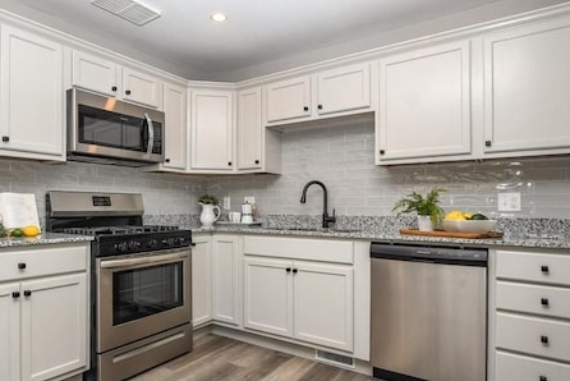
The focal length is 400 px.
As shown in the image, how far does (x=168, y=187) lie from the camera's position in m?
3.64

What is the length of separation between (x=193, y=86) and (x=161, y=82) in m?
0.36

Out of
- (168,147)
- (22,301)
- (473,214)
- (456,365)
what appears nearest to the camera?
(22,301)

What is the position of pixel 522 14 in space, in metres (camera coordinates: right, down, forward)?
(1.37, -1.02, 2.50)

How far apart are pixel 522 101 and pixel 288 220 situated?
76.3 inches

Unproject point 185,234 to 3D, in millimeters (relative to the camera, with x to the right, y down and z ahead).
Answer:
(-742, 329, 2904)

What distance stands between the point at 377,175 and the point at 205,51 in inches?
72.7

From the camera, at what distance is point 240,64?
391 centimetres

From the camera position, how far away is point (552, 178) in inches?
105

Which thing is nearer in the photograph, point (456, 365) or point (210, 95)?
point (456, 365)

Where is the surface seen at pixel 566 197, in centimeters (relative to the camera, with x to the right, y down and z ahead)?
(171, 5, 262)

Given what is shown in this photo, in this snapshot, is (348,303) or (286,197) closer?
(348,303)

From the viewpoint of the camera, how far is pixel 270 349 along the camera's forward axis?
2997 mm

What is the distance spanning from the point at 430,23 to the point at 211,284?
261 cm

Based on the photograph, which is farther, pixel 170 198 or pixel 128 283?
pixel 170 198

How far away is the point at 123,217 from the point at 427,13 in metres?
2.77

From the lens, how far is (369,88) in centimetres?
297

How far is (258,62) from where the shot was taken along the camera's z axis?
3.85m

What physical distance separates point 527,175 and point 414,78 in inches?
37.5

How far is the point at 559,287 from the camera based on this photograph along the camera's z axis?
2.10 meters

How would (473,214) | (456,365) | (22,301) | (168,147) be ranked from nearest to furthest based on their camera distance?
(22,301), (456,365), (473,214), (168,147)

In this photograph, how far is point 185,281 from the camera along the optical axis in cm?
288

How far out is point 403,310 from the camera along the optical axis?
245 centimetres
